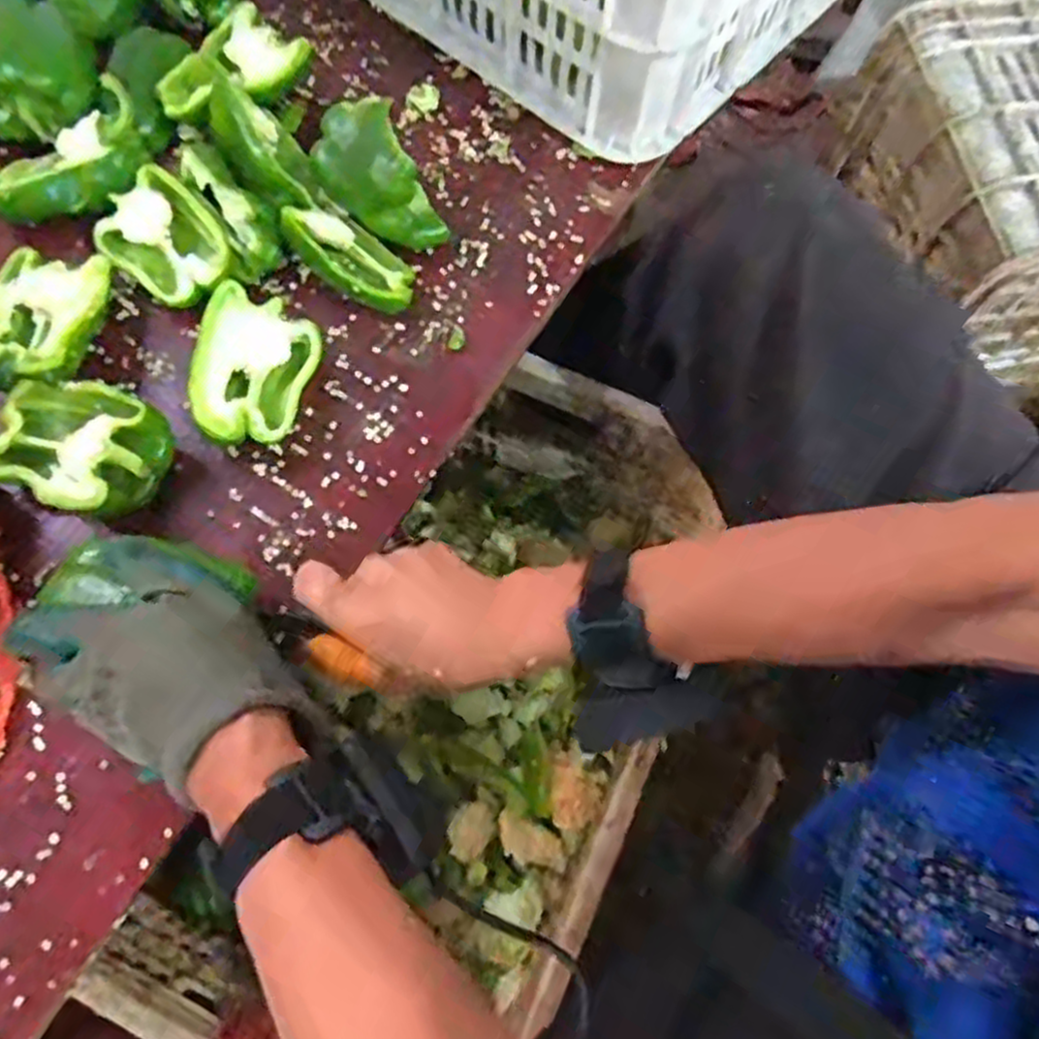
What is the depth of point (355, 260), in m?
0.51
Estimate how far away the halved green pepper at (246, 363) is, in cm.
49.9
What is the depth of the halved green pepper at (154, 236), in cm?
52.6
